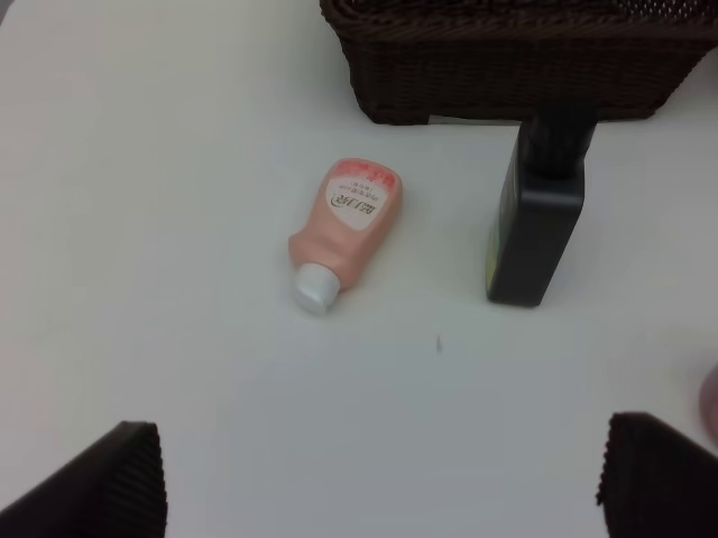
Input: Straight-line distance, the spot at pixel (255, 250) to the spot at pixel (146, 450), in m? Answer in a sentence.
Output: The actual distance between the spot at pixel (255, 250) and the spot at pixel (146, 450) is close to 0.345 metres.
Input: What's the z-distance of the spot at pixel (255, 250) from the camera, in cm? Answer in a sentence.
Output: From where the picture was taken, the spot at pixel (255, 250) is about 45.3 centimetres away.
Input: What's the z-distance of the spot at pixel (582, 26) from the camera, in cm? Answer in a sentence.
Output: The spot at pixel (582, 26) appears at a camera distance of 44.3 centimetres.
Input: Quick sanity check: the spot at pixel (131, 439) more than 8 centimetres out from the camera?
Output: Yes.
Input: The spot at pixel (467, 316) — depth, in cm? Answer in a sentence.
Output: In camera coordinates, the spot at pixel (467, 316) has a depth of 43.0 centimetres.
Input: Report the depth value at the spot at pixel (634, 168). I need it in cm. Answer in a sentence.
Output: The distance between the lens and the spot at pixel (634, 168) is 50.9 centimetres.
